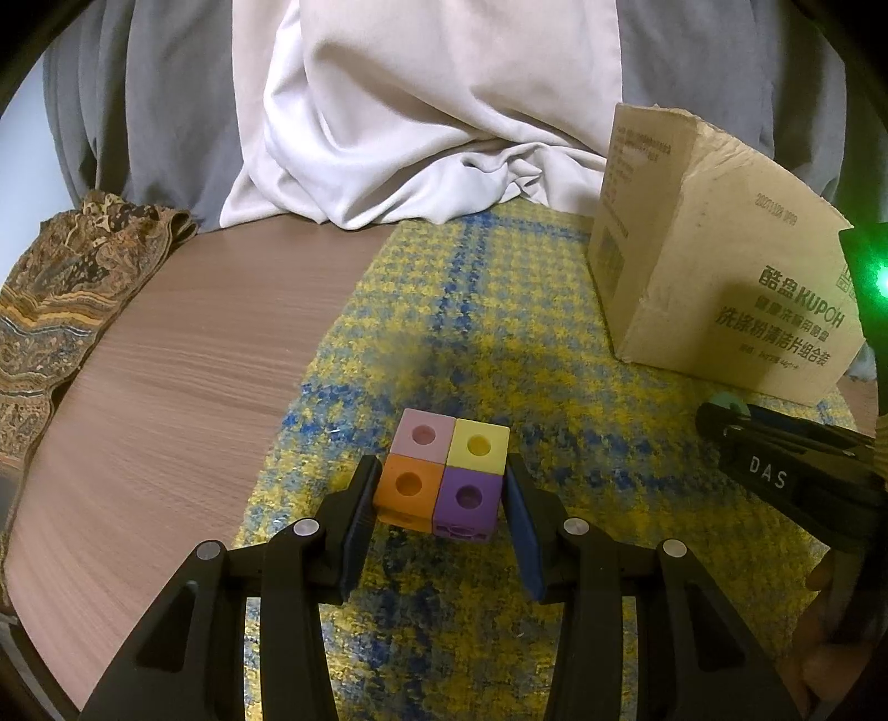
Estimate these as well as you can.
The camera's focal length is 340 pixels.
### For the part of the cardboard box at x=720, y=271 to be kept by the crop, which half of the frame should be trimmed off, left or right?
left

### If a hand at the photo's centre reaches for the cardboard box at x=720, y=271, does it go left or right?
right

